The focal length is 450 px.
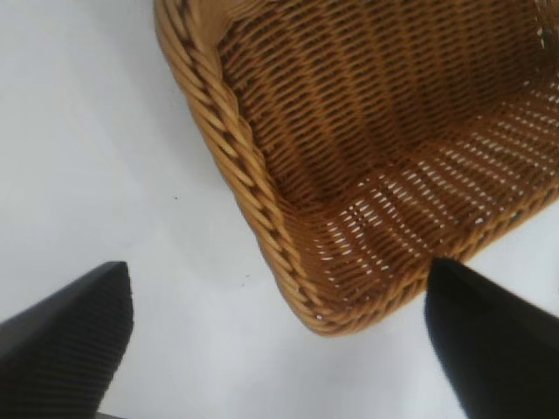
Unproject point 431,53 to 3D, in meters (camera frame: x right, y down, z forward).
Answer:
(0.094, -0.093, 0.293)

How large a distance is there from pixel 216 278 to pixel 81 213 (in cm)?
8.7

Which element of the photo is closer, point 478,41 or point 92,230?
point 92,230

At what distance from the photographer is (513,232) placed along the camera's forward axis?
0.385 m

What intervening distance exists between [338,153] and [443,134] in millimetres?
82

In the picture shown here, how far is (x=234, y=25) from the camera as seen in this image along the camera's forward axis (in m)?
0.243

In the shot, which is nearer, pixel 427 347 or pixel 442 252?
pixel 442 252

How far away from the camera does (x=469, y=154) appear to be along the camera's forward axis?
29.8 centimetres

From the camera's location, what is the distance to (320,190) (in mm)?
291

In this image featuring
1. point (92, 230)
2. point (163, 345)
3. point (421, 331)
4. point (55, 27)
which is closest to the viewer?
point (55, 27)

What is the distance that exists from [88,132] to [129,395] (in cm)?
16.6

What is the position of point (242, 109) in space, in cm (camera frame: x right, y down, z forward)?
(-2.4, -5.0, 25.7)

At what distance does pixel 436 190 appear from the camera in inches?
11.09

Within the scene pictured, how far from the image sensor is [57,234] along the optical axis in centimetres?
23.7

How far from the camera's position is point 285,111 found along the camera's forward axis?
267 millimetres

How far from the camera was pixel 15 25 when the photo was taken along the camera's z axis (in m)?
0.207

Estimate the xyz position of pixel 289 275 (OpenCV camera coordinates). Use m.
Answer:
(0.002, 0.034, 0.195)

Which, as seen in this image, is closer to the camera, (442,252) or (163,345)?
(442,252)

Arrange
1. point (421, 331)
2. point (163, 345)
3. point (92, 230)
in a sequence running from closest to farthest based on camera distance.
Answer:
point (92, 230)
point (163, 345)
point (421, 331)

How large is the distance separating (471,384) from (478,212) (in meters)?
0.173

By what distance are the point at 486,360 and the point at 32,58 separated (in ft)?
0.729

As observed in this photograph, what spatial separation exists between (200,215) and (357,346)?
0.179m

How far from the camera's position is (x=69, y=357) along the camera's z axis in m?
0.090
